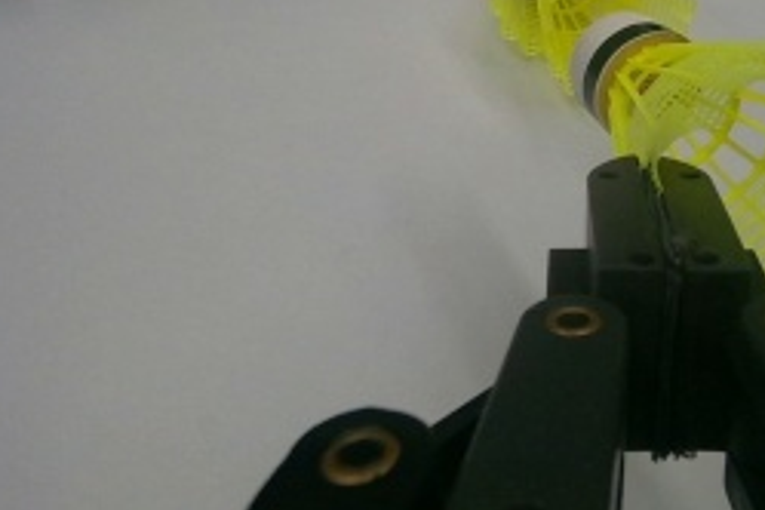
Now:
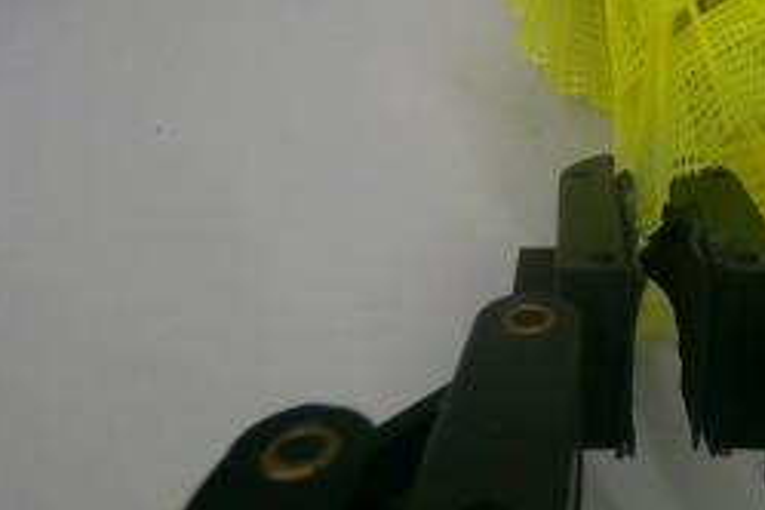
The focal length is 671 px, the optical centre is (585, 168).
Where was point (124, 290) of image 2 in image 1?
[275, 122]
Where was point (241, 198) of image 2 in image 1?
[334, 86]
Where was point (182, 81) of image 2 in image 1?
[294, 33]
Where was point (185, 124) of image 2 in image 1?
[298, 53]
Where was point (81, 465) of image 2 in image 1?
[265, 188]
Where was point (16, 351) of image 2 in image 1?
[222, 144]
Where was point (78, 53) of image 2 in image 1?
[230, 17]
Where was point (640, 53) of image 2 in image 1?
[547, 15]
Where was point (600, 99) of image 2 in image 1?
[528, 50]
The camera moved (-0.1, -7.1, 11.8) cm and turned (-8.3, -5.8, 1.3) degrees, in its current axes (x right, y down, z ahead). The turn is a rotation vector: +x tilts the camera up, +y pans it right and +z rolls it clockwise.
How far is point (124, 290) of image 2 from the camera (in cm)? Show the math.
Same point in image 1: (275, 122)
Lens distortion: small
With the camera's turn undone = (275, 122) rotated by (8.3, 5.8, -1.3) degrees = (347, 33)
Disparity in y = 33 - 290 = -257 px
Pixels from centre = 33 - 168 = -135 px
Depth = (focal length · move down - pixels from centre · move ahead) / disparity = (671 · (-7.1) - (-135) · 11.8) / (-257) = (-4764.1 - (-1593)) / (-257) = -3171.1 / (-257) = 12.3 cm
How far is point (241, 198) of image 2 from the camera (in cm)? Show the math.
Same point in image 1: (334, 86)
Lens distortion: small
With the camera's turn undone = (334, 86) rotated by (8.3, 5.8, -1.3) degrees = (400, -6)
Disparity in y = -6 - 198 = -204 px
Pixels from centre = -6 - 168 = -174 px
Depth = (focal length · move down - pixels from centre · move ahead) / disparity = (671 · (-7.1) - (-174) · 11.8) / (-204) = (-4764.1 - (-2053.2)) / (-204) = -2710.9 / (-204) = 13.3 cm
